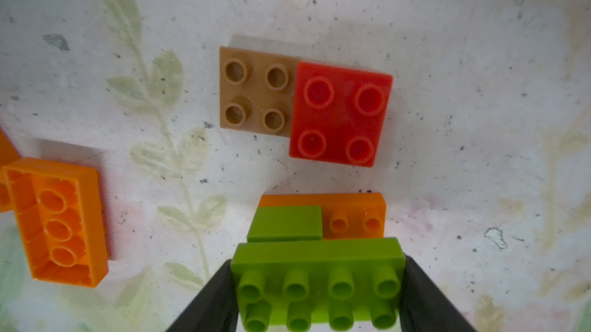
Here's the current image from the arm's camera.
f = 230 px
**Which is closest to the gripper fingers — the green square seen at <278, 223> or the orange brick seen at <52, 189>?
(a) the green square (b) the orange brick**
(a)

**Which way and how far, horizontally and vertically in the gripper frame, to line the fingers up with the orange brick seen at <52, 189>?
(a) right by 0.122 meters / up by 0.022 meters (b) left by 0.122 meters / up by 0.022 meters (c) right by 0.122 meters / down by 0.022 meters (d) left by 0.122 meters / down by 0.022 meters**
(b)

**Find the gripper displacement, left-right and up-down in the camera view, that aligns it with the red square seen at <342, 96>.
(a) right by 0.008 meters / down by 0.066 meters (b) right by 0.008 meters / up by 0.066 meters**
(b)

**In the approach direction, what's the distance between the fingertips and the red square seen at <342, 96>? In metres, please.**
0.009 meters

